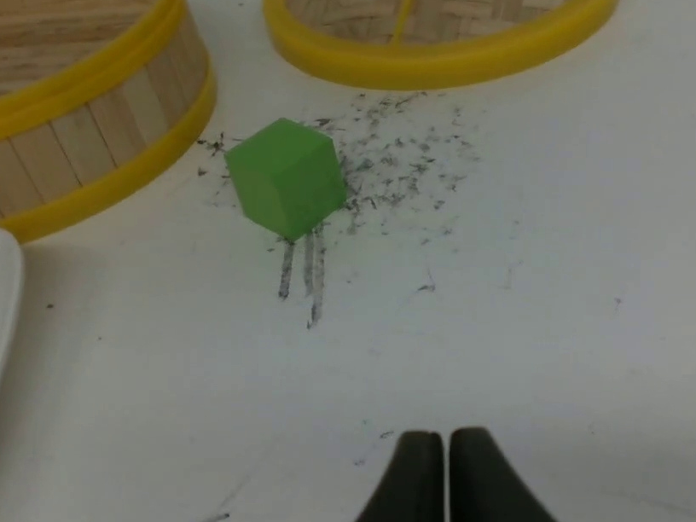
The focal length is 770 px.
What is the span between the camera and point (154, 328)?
310mm

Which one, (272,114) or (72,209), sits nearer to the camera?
(72,209)

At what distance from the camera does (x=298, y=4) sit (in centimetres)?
47.2

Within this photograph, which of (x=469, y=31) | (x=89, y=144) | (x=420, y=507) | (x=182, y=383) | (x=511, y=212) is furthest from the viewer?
(x=469, y=31)

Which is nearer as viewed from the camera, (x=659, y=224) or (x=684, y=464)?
(x=684, y=464)

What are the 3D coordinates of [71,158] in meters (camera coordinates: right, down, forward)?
(-0.122, -0.045, 0.359)

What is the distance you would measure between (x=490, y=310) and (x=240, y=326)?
0.096 metres

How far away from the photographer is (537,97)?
0.387 meters

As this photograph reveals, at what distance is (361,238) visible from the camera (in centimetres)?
32.9

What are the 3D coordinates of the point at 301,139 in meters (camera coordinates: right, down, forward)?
(-0.019, -0.051, 0.331)

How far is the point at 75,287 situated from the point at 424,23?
0.222m

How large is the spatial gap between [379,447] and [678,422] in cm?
9.4

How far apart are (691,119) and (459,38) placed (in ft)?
0.412

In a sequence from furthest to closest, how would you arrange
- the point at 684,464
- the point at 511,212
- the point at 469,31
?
the point at 469,31 → the point at 511,212 → the point at 684,464

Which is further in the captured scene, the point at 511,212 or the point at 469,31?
the point at 469,31

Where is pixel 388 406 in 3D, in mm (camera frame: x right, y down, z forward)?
(14, 49, 259)

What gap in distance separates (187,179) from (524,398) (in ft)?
0.692

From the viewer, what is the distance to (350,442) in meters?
0.251

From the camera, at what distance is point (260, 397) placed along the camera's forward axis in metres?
0.273

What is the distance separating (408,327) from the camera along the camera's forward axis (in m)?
0.285

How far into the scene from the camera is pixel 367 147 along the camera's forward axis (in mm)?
380

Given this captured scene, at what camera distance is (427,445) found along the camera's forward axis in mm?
108

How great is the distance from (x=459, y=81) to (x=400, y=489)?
0.340 m
